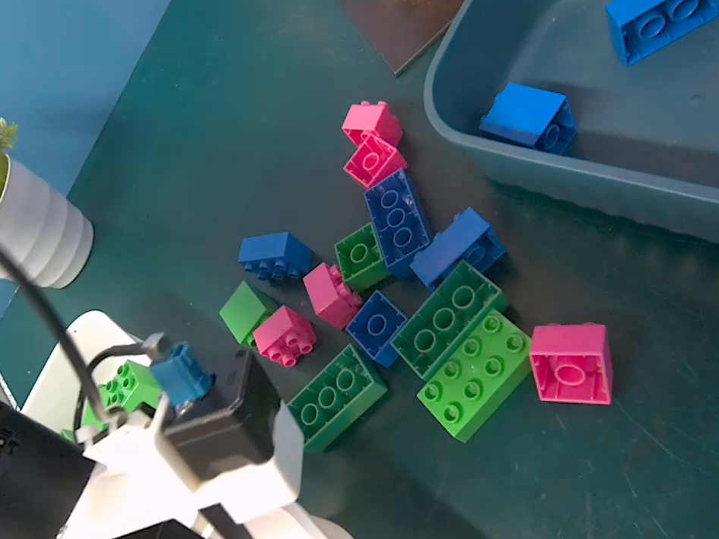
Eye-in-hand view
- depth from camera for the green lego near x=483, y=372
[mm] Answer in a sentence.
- The distance from the camera to the green lego near x=483, y=372 is 274 mm.
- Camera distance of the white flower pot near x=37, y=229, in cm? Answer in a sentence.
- Measured from the camera, the white flower pot near x=37, y=229 is 56.3 cm away.
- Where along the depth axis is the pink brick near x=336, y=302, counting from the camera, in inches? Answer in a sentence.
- The camera is separated from the pink brick near x=336, y=302 by 13.3 in.
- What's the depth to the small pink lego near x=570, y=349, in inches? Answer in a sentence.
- From the viewpoint of this photo, the small pink lego near x=570, y=349 is 9.4 in away.
